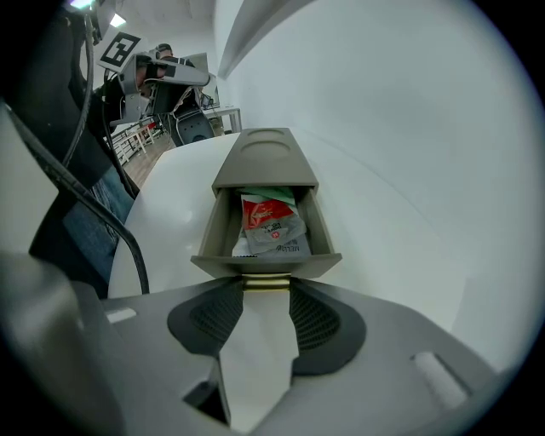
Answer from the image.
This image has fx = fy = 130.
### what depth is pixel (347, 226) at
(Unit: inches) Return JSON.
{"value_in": 7.1}

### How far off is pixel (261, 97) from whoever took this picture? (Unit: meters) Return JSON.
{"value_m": 0.764}

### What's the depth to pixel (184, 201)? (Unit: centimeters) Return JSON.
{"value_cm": 21.9}

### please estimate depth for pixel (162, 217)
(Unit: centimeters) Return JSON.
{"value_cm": 19.4}

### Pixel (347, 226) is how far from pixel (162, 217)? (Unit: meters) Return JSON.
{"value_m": 0.316}

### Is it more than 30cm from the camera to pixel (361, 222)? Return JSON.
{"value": false}

